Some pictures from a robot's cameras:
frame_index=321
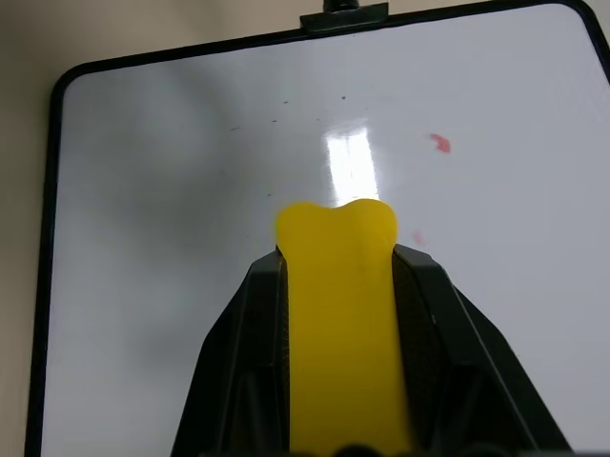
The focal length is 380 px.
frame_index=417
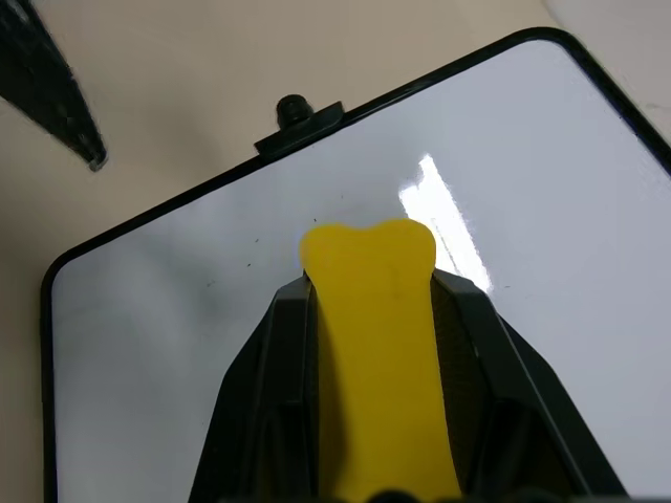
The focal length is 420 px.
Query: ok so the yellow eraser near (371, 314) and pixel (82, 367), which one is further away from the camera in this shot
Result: pixel (82, 367)
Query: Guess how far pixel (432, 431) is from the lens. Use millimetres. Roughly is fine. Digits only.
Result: 83
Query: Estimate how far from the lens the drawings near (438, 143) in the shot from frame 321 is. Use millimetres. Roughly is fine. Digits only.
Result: 122
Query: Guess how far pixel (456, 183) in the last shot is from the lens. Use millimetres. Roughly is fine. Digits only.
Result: 116
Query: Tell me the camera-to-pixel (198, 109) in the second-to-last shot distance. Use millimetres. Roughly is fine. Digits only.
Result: 132
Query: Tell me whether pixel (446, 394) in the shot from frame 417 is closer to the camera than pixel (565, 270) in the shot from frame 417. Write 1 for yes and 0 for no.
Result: 1
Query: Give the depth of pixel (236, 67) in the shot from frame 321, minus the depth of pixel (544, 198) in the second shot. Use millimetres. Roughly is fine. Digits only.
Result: 24
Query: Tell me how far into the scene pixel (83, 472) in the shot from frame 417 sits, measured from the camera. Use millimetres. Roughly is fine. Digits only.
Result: 119
